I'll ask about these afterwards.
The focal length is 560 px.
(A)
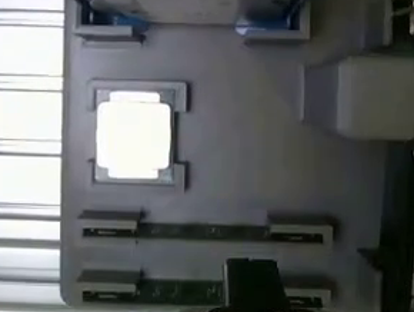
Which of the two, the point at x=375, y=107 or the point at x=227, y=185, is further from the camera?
The point at x=227, y=185.
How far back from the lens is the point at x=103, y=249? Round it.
34 cm.
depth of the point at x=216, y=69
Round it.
33 cm.
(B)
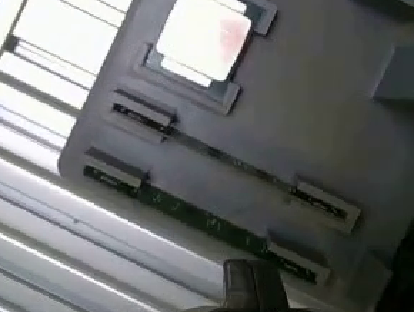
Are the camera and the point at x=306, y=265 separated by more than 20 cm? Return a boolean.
True
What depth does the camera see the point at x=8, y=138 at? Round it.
33 cm.
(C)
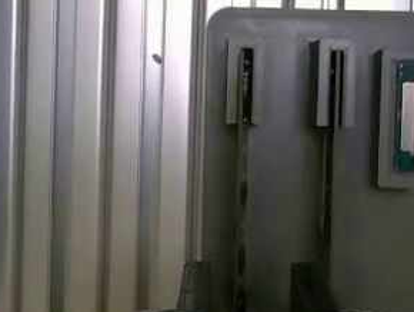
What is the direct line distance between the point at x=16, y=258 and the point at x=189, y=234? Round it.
8 cm.
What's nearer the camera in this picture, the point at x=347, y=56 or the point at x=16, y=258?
The point at x=347, y=56.
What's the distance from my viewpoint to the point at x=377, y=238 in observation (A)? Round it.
34 cm.
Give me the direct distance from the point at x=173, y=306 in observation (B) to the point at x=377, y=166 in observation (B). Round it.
14 cm.
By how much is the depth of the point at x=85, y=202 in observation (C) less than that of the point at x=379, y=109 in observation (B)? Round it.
5 cm.
